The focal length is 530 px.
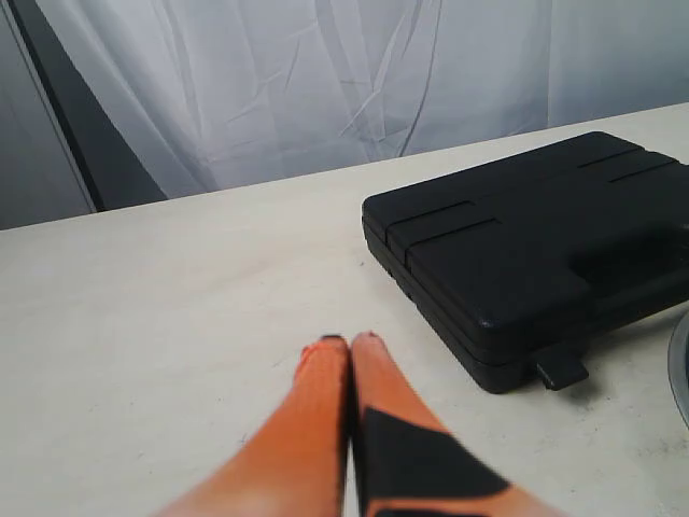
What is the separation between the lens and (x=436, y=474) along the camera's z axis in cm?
6.6

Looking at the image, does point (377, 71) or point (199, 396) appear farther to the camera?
point (377, 71)

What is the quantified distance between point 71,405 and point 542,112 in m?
0.726

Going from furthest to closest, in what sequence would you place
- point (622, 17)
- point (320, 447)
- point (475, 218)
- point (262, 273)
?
point (622, 17), point (262, 273), point (475, 218), point (320, 447)

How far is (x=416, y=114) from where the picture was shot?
799mm

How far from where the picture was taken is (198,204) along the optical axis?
2.269 ft

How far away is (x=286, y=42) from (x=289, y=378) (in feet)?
1.625

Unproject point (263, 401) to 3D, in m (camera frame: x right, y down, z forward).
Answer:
(-0.057, 0.120, 0.384)

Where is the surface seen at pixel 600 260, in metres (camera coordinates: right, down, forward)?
(0.182, 0.018, 0.378)

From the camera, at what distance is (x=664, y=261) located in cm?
39.5

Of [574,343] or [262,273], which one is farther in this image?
[262,273]

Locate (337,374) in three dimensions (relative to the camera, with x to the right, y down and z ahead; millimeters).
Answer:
(-1, 25, 97)

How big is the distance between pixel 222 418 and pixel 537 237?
0.263m

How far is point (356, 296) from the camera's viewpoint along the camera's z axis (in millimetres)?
479

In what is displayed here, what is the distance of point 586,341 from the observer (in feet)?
1.157

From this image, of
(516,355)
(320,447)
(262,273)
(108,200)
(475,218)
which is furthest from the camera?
(108,200)

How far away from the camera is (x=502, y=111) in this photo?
80.7 cm

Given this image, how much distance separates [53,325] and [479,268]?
39.0 cm

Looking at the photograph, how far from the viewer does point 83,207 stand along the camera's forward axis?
34.24 inches

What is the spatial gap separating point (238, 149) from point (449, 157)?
0.310 m

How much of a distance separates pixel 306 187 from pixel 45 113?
418 mm

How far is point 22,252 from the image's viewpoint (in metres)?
0.631
